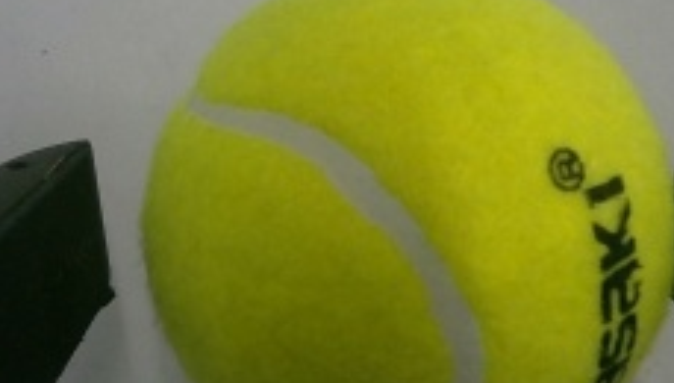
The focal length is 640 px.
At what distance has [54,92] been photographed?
0.13m

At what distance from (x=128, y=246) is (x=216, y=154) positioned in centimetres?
6.4

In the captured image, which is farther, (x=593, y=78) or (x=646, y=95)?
(x=646, y=95)

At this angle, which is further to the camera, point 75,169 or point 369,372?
point 75,169

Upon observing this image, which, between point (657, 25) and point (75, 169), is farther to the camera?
point (657, 25)

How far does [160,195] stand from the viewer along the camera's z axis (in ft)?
0.23

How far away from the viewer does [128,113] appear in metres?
0.13

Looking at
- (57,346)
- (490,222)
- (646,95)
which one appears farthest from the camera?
(646,95)

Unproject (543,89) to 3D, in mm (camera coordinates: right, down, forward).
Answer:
(19, -10, 60)

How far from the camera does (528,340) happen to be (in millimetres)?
59

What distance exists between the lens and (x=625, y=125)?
64mm

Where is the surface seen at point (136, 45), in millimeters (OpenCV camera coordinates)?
(-40, -29, 128)

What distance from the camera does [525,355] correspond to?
0.195 ft

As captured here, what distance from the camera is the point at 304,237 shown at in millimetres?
59

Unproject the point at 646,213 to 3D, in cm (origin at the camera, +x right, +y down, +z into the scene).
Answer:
(3.1, 0.2, 6.4)

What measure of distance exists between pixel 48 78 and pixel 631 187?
11.0 centimetres

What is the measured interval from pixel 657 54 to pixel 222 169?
0.10 metres

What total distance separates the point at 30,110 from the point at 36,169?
4.6cm

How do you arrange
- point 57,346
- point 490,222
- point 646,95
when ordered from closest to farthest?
point 490,222, point 57,346, point 646,95

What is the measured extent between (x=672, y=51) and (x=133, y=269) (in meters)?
0.12

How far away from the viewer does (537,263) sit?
58 millimetres

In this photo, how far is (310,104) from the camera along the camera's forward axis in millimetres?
61
